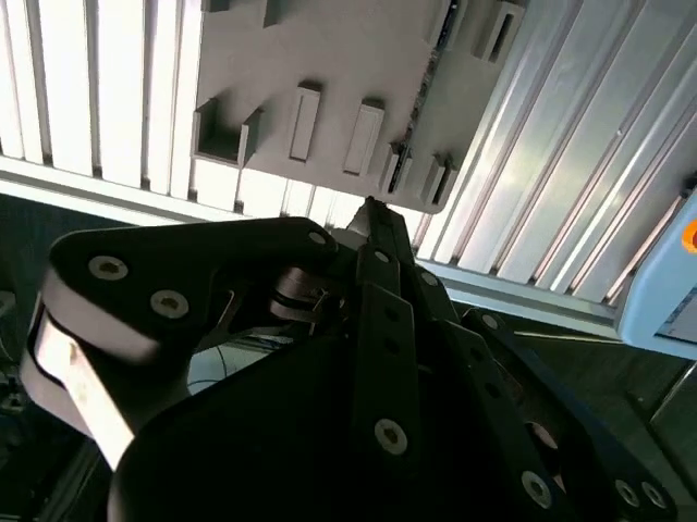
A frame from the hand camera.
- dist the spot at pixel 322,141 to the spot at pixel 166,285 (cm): 27.1
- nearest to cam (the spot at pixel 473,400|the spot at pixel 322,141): spot at pixel 473,400
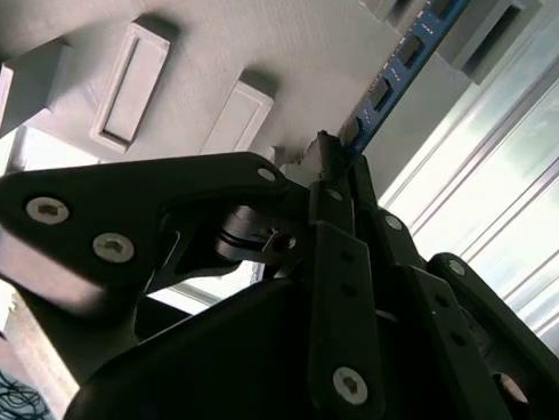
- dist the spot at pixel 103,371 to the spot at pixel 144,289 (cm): 1.6
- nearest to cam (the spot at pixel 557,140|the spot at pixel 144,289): spot at pixel 144,289
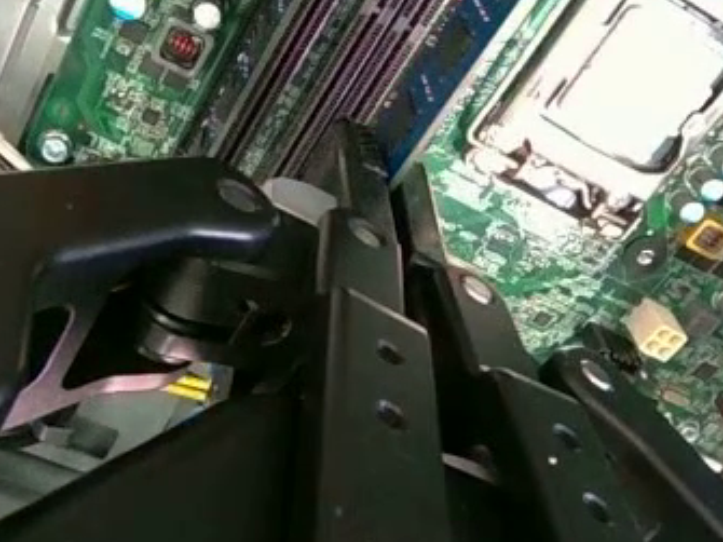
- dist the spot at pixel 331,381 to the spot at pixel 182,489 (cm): 1.9
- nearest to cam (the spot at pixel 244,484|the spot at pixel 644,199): spot at pixel 244,484
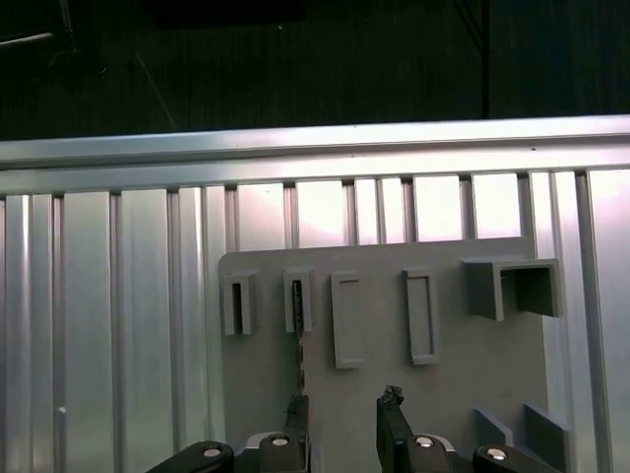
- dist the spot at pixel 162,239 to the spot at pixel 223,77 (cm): 92.7
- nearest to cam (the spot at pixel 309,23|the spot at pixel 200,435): spot at pixel 200,435
